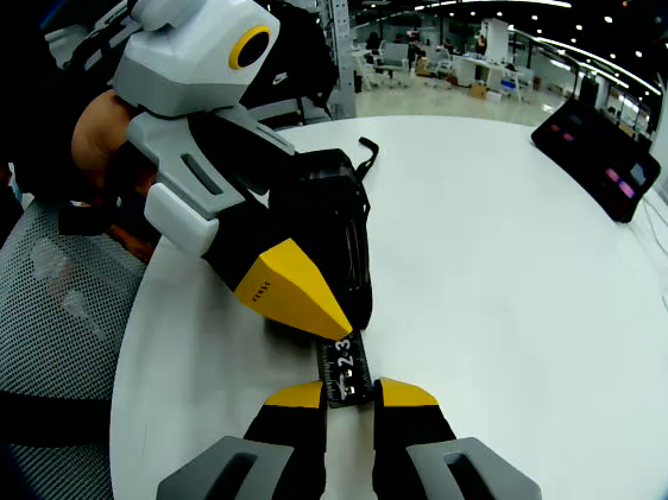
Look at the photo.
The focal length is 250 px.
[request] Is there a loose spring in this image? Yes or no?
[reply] No.
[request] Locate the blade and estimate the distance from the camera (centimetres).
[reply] (x=346, y=364), 11.0 centimetres
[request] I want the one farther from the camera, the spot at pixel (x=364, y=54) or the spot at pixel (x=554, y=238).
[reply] The spot at pixel (x=364, y=54).
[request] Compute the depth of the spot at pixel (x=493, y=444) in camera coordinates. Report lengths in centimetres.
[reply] 8.4 centimetres.
